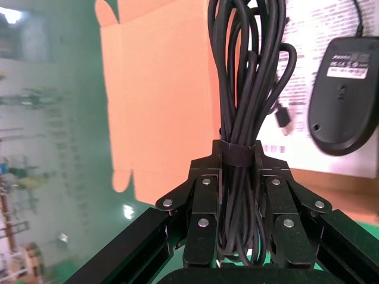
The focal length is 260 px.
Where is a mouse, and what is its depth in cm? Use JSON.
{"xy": [345, 92], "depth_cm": 23.2}
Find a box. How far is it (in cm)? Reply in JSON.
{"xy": [350, 195], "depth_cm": 25.1}
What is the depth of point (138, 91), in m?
0.41
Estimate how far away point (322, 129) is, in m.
0.25
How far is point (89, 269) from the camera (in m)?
0.08
